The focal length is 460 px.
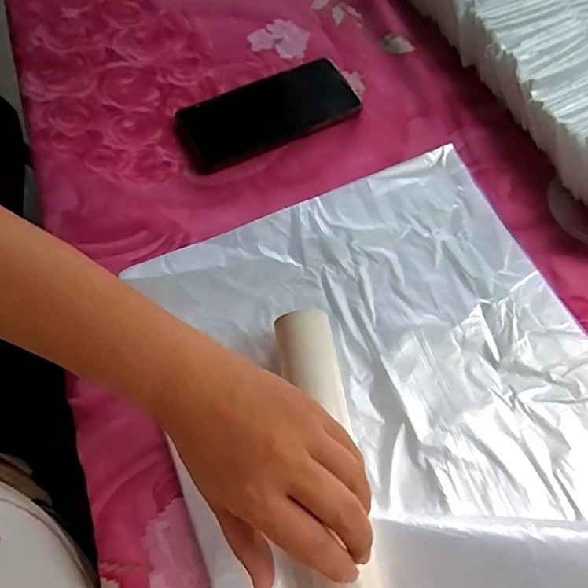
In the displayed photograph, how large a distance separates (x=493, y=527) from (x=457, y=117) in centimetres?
34.4

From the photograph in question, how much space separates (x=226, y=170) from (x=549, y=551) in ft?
1.170

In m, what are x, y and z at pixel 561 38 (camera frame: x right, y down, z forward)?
(0.236, -0.225, 0.406)

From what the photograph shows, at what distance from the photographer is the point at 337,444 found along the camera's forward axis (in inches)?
8.90

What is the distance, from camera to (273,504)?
0.204 metres

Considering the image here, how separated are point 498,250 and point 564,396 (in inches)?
4.70

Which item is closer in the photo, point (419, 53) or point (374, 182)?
point (374, 182)

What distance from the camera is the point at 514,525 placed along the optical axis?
269 millimetres

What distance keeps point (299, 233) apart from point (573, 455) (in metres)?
0.252

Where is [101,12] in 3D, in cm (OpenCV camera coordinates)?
(-20.0, -29.2, 47.8)

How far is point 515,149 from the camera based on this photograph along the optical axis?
41.7 centimetres

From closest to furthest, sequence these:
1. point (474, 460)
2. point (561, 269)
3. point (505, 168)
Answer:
1. point (474, 460)
2. point (561, 269)
3. point (505, 168)

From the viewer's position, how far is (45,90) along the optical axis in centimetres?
44.9

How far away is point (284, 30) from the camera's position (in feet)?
1.554

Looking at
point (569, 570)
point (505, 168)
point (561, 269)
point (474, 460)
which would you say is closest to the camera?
point (569, 570)

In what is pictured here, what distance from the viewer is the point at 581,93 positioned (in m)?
0.385

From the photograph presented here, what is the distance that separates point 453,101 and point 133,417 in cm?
39.3

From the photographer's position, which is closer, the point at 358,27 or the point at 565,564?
the point at 565,564

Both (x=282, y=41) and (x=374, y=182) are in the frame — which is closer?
(x=374, y=182)

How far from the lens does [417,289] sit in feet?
1.173

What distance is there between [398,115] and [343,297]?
0.195 metres

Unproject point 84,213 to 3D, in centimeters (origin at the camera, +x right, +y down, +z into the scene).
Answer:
(-17.9, -6.9, 39.4)

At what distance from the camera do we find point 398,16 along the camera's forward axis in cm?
47.6
